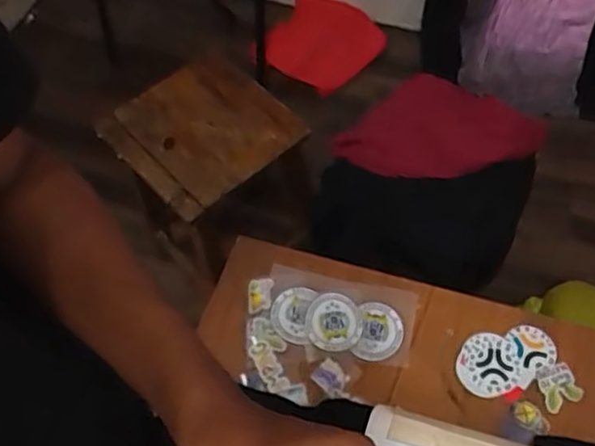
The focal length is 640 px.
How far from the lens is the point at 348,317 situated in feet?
2.391

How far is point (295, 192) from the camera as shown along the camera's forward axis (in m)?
1.495

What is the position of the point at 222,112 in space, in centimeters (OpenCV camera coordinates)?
(-14.9, -22.0, 128.8)

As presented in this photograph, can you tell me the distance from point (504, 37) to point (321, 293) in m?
1.690

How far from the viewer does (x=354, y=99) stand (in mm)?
2042

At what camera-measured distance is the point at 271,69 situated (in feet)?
6.895

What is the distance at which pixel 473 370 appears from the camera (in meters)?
0.697

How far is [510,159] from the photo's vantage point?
3.678ft

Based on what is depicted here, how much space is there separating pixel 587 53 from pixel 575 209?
0.600 m

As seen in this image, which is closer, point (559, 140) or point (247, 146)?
point (247, 146)

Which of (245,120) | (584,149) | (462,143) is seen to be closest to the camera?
(462,143)

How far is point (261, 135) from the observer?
1.250 meters

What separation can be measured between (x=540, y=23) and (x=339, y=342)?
5.616ft

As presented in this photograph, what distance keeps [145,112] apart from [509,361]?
891mm

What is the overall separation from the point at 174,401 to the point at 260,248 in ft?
1.531

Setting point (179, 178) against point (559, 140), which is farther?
point (559, 140)

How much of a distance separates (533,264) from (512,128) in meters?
0.815

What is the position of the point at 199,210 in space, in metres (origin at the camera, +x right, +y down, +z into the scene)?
(-0.179, -0.023, 1.177)

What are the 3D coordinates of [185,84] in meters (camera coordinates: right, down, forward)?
(-0.229, -0.285, 1.328)

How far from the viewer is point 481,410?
0.682m

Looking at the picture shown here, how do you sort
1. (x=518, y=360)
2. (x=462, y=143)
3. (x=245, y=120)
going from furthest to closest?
(x=245, y=120) > (x=462, y=143) > (x=518, y=360)

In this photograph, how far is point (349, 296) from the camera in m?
0.751

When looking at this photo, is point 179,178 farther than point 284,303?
Yes
